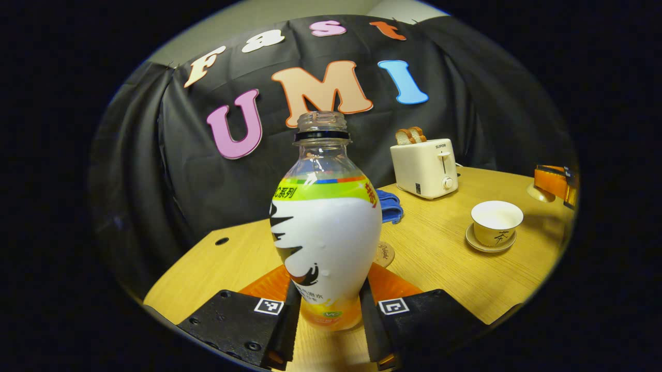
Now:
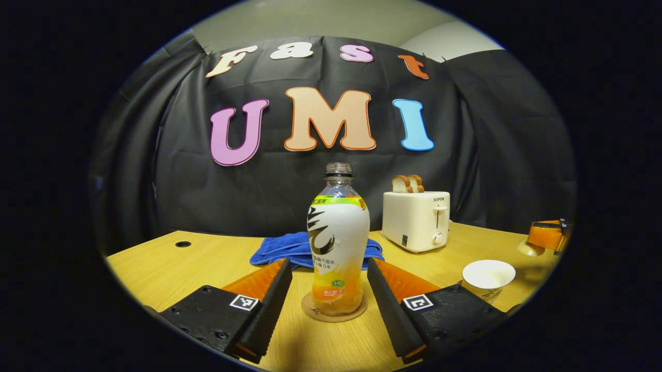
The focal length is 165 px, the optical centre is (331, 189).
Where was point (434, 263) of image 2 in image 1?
[449, 208]
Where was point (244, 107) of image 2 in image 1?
[236, 102]
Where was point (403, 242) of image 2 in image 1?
[417, 190]
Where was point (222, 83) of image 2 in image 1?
[204, 87]
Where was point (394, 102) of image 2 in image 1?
[379, 64]
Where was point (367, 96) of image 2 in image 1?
[351, 63]
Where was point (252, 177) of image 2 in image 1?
[266, 161]
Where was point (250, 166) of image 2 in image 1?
[260, 151]
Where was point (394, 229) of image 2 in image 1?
[407, 180]
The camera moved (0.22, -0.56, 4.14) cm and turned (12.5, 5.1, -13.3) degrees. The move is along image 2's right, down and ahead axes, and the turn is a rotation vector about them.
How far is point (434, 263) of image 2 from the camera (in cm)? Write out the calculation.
In image 1: (449, 208)
Lens distortion: too large to triangulate
Estimated depth ≈ 27.0 cm
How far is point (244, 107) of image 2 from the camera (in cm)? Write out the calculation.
In image 1: (236, 102)
Lens distortion: too large to triangulate
Estimated depth ≈ 55.7 cm
